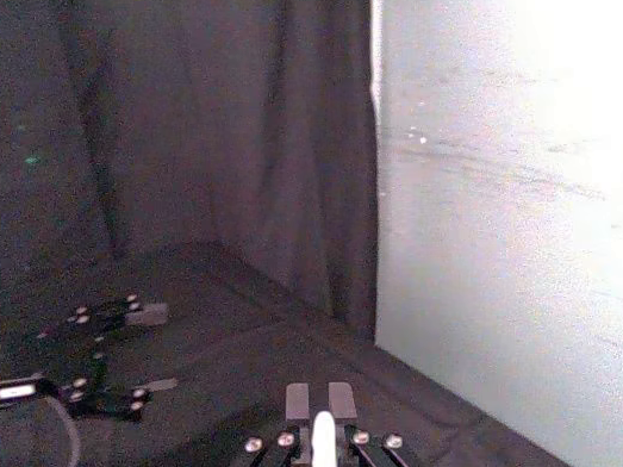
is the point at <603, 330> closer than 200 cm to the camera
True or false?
true
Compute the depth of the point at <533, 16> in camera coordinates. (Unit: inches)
The camera is 23.4 in from the point at <533, 16>.
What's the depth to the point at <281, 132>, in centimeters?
It's about 80.4 cm away.
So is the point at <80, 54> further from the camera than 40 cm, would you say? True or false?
true
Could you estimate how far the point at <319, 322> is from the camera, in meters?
0.610 m from the camera.
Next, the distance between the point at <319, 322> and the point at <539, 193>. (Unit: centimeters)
34.7 cm or so.
